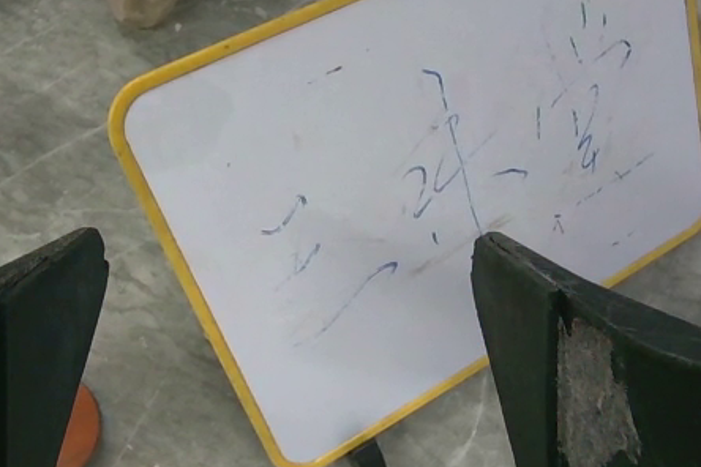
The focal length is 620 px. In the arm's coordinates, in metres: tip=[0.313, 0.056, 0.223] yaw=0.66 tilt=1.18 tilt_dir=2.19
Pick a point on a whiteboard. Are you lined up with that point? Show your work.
Whiteboard: at (322, 163)
Where the gripper would land if it went straight down: (275, 292)
Offset right in the picture ≈ 0.018 m
Offset up in the picture ≈ 0.053 m
Picture right, in the arm's axes = (cos(yaw), sin(yaw)) = (cos(0.66), sin(0.66)) = (0.790, 0.613)
Picture up, in the arm's axes = (-sin(yaw), cos(yaw)) = (-0.613, 0.790)
Move = offset right × picture right + offset up × picture up = 0.018 × (0.790, 0.613) + 0.053 × (-0.613, 0.790) = (-0.018, 0.053) m
New position = tip + move = (0.313, 0.056) + (-0.018, 0.053) = (0.295, 0.109) m
Length of the move = √((-0.018)² + 0.053²) = 0.056 m
Lined up (within 0.02 m)? 0.056 ≥ 0.02, so no
